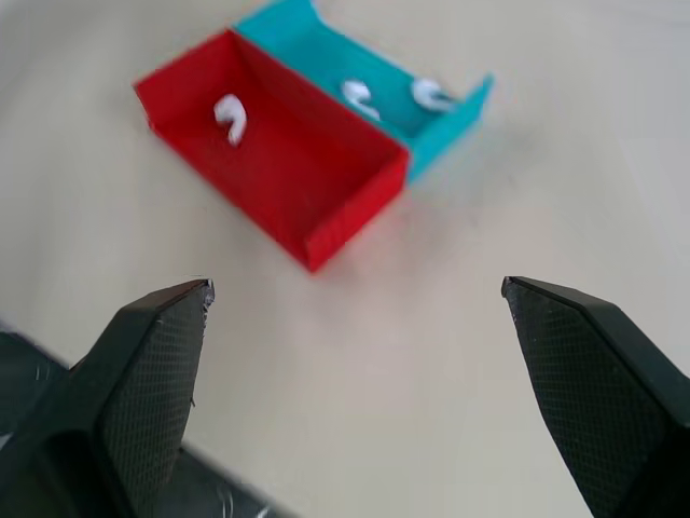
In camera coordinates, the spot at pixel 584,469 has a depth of 7.2cm.
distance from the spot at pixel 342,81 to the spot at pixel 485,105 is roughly 10.0cm
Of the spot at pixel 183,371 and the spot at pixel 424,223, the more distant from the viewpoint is the spot at pixel 424,223.
